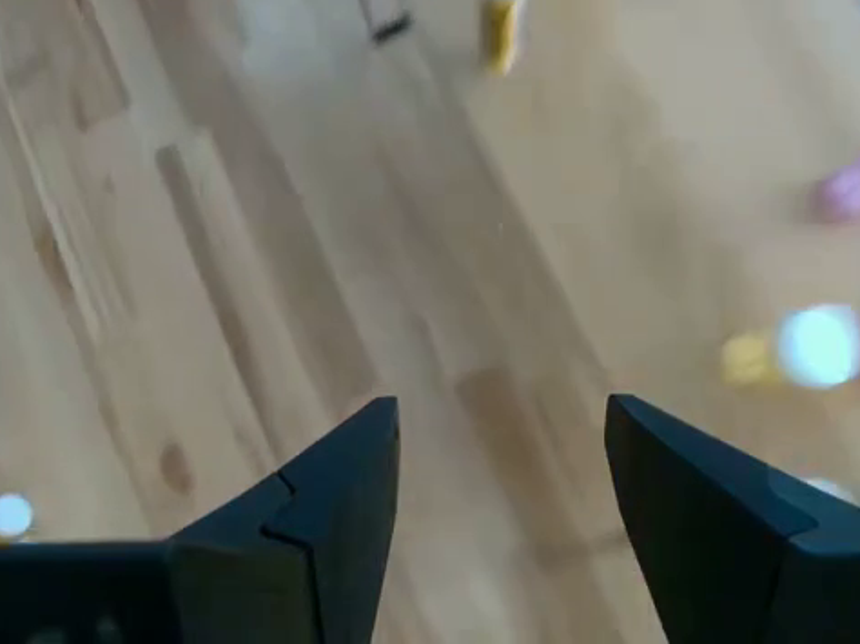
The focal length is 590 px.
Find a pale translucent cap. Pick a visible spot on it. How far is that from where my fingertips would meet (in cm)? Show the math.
Where the fingertips would meet: pixel (512, 418), depth ≈ 10.9 cm
Pale translucent cap: pixel (820, 343), depth ≈ 19.3 cm
Forward = object depth - fingertip depth = 19.3 - 10.9 = 8.4 cm
Right of the fingertips ≈ 11.0 cm
Down from the fingertips ≈ -1.0 cm
Straight-line distance = √(forward² + right² + down²) = √(8.4² + 11.0² + (-1.0)²) = 13.9 cm
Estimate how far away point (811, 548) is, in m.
0.056
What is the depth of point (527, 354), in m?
0.406
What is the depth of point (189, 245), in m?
0.423
